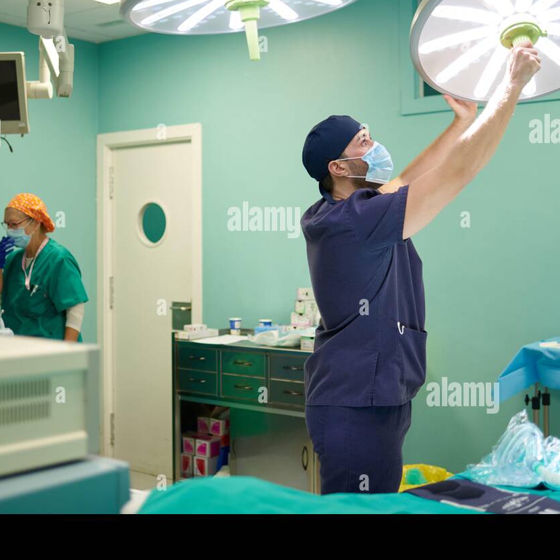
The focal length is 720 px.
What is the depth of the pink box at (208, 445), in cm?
406.2
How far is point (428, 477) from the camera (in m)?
2.971
